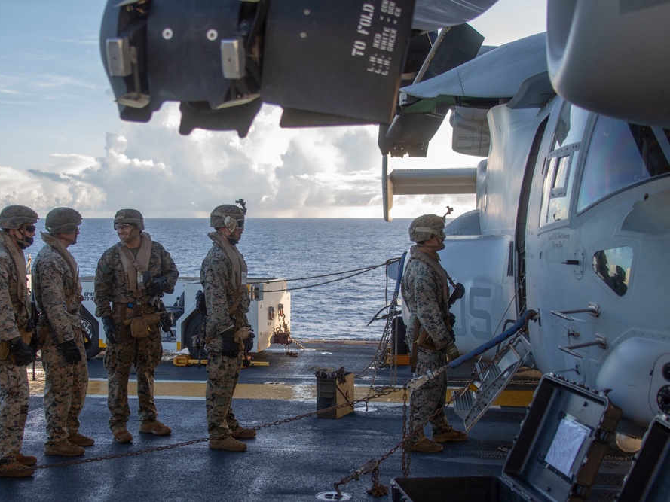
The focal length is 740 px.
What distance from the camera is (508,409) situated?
8023 millimetres

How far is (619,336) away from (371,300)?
103ft

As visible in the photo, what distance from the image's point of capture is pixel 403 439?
556 centimetres

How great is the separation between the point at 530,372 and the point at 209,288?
5.71 m

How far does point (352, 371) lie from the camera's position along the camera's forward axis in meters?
10.3

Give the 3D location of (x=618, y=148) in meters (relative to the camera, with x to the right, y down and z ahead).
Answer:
(1.58, -0.57, 4.11)

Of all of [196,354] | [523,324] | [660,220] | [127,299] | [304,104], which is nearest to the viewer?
[304,104]

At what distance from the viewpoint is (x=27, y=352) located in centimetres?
560

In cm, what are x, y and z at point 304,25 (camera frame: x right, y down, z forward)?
(-12, -90, 295)

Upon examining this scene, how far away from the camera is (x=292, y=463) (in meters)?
6.12

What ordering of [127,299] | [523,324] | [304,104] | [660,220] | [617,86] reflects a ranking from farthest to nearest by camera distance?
[127,299]
[523,324]
[660,220]
[304,104]
[617,86]

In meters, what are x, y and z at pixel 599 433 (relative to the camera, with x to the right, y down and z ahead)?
(1.35, 0.93, 3.76)

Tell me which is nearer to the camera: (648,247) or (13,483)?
(648,247)

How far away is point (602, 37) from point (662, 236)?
4.69ft

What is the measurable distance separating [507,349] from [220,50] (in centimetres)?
383

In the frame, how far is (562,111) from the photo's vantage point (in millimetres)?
5189

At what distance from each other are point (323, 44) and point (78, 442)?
498 centimetres

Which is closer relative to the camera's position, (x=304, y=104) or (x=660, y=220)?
(x=304, y=104)

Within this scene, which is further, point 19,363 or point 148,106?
point 19,363

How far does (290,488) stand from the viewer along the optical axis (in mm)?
5487

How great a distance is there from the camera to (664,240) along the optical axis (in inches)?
138

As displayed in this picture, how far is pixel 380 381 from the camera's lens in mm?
9487

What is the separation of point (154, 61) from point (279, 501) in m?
3.40
